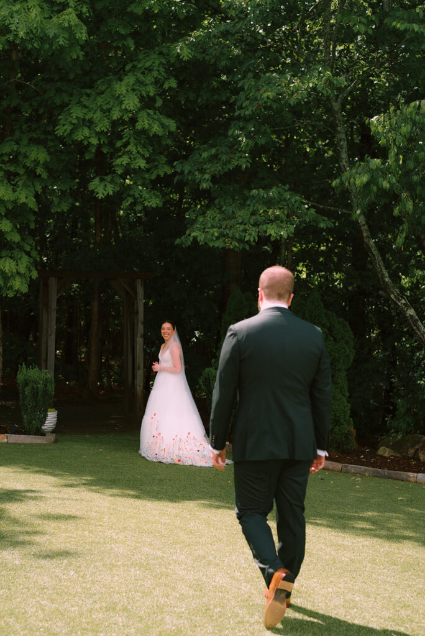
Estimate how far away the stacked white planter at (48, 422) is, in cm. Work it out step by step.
Endpoints: (55, 409), (46, 433)
True size ≈ 43.3 cm
Size in pixels = √((55 − 46)² + (433 − 409)²) = 26 px
Focal length ≈ 700 px
Distance from the camera = focal length × true size ÷ size in pixels = 700 × 43.3 ÷ 26 = 1165.8 cm
